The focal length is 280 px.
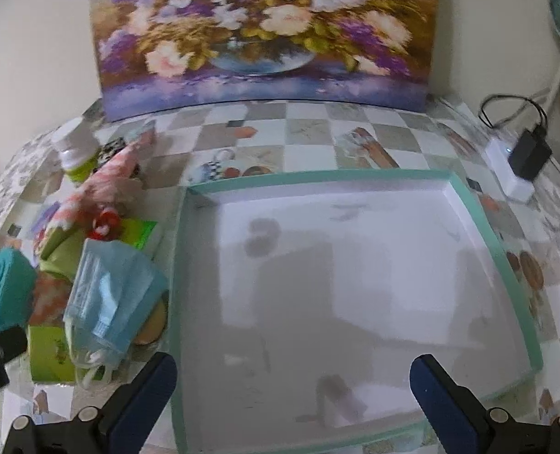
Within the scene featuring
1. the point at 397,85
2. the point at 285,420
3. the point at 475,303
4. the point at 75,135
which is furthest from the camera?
the point at 397,85

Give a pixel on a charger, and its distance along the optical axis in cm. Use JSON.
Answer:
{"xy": [519, 161], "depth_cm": 27.9}

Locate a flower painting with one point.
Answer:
[263,28]

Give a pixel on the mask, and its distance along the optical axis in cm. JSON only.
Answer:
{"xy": [112, 298], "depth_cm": 17.4}

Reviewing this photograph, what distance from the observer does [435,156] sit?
0.337 m

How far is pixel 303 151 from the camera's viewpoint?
1.111ft

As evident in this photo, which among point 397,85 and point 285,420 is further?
point 397,85

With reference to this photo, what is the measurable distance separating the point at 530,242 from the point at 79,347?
1.569 feet

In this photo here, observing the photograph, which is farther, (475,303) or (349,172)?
(349,172)

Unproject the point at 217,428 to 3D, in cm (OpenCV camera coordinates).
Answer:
(-4.5, 13.7, 15.4)

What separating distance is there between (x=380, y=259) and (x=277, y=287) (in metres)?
0.095

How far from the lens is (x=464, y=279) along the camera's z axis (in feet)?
0.720

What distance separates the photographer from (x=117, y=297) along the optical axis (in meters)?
0.177

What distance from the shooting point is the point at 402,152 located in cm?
33.8

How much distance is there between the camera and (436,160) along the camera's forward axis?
330mm

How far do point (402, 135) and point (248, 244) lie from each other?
27.9cm

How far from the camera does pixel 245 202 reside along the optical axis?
0.282 metres

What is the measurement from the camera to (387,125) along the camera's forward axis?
38.2cm

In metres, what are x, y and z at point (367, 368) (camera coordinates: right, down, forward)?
(0.064, 0.101, 0.178)

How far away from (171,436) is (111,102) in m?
0.546
